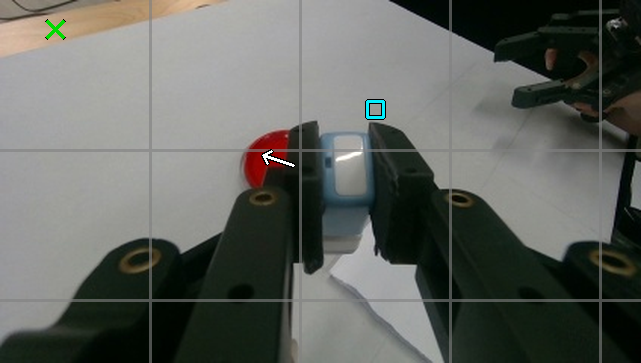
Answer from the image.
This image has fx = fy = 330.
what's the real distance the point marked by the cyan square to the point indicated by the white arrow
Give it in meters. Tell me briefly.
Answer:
About 0.141 m, straight-line.
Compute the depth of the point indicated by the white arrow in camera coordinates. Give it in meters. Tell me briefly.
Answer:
Estimated at 0.251 m.
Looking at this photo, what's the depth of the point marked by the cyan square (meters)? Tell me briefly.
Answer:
Roughly 0.335 m.
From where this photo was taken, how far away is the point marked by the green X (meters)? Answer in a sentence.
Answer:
It's roughly 0.351 m from the lens.
